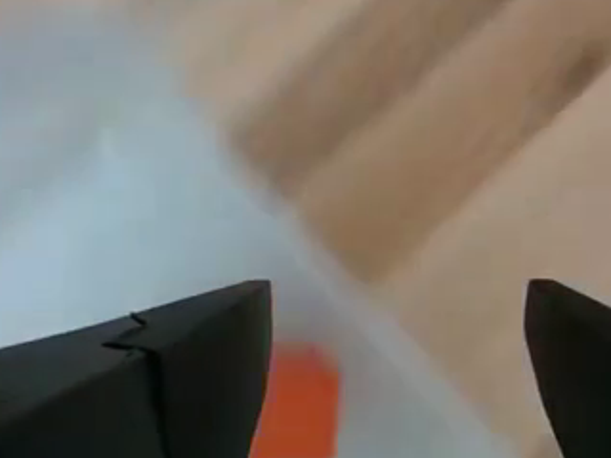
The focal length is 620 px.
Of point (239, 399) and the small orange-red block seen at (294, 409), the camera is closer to point (239, 399).
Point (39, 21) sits 0.204 metres from the camera.
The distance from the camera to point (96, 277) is 0.210 metres.
